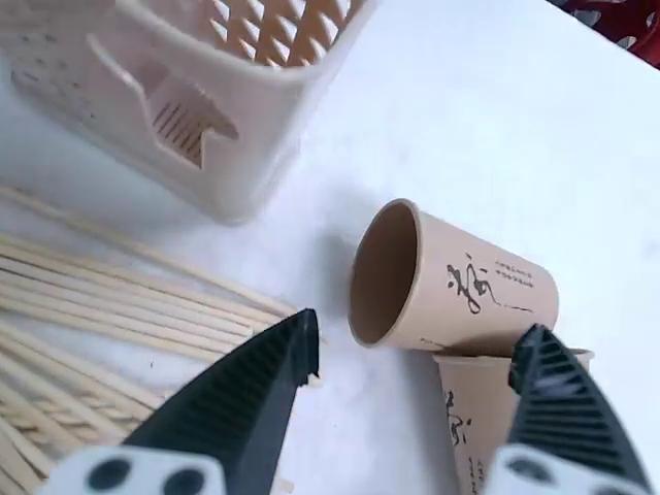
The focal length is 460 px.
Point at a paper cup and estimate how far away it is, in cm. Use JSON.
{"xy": [434, 288], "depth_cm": 19.0}
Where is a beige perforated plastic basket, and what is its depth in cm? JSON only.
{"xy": [198, 102], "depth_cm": 26.9}
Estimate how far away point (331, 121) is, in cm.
28.7
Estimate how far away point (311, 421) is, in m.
0.23
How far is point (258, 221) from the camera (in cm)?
25.2
